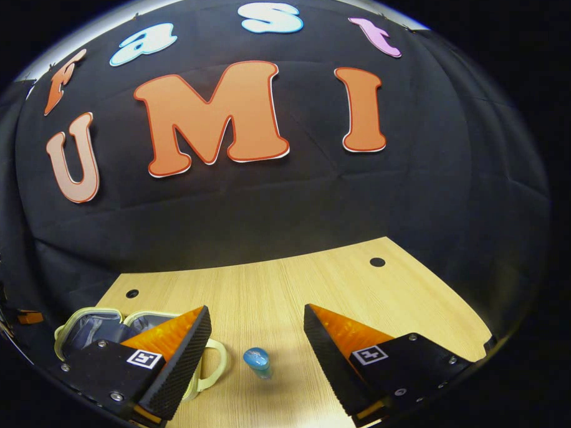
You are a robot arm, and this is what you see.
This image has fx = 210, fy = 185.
What's the depth to the point at (181, 189)?
[A] 93.8 centimetres
[B] 22.5 centimetres
[C] 45.9 centimetres
[D] 191.8 centimetres
C
Tell me the distance between the point at (196, 91) and the point at (105, 103).
[A] 26.2 centimetres
[B] 12.8 centimetres
A
distance from camera to the point at (105, 103)?
[A] 53.5 centimetres
[B] 27.1 centimetres
[C] 105.7 centimetres
B
